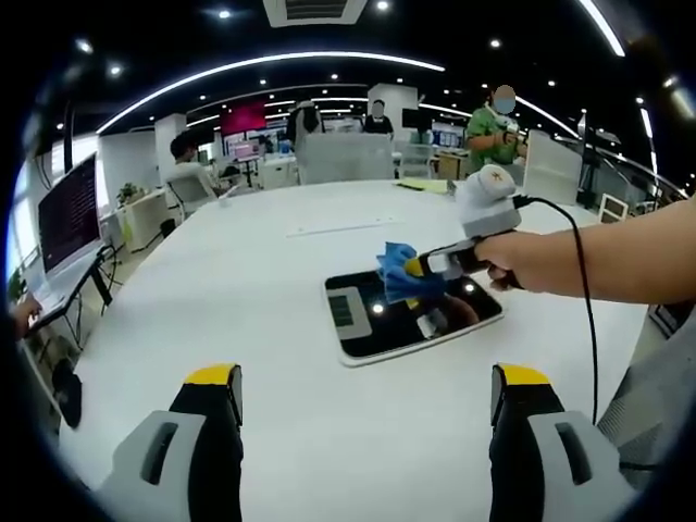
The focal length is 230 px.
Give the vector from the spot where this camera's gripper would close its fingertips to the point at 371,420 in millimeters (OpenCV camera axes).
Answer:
(13, 91, 52)

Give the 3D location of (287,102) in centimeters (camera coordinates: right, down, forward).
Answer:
(-200.9, -454.6, 498.3)

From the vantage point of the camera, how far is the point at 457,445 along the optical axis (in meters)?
0.144

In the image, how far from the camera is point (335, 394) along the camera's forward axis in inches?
7.93

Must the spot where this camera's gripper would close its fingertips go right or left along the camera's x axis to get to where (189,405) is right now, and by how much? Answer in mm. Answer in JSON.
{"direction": "left", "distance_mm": 62}

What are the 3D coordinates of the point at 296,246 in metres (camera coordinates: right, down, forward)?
(-0.136, -0.042, 0.479)

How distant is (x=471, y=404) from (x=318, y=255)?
365 mm

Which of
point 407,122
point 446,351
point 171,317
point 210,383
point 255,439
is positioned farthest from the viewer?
point 407,122

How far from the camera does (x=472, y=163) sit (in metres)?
1.477

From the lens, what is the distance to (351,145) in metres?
1.100

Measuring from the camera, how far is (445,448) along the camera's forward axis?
0.143 meters

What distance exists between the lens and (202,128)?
2585 mm

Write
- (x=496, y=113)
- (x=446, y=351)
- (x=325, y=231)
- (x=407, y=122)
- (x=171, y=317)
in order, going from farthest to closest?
(x=407, y=122), (x=496, y=113), (x=325, y=231), (x=171, y=317), (x=446, y=351)

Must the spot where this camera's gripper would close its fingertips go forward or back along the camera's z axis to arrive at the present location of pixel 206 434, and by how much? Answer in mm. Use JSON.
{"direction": "back", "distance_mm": 78}

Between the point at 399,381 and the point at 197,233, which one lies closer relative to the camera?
the point at 399,381

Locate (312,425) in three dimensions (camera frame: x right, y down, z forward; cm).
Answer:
(-4.3, 14.6, 17.0)

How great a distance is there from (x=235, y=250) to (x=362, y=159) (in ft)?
2.974

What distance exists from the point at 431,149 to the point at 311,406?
3.441 metres

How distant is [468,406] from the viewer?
0.177m

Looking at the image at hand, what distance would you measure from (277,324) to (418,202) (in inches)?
24.91

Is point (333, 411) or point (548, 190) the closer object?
point (333, 411)

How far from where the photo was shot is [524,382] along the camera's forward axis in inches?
2.85

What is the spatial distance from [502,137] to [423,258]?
1.568 metres

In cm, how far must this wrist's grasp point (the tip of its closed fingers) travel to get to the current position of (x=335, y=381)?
11.5

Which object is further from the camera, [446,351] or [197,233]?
[197,233]

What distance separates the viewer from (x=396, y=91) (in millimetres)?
4906

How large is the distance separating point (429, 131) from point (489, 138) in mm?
3052
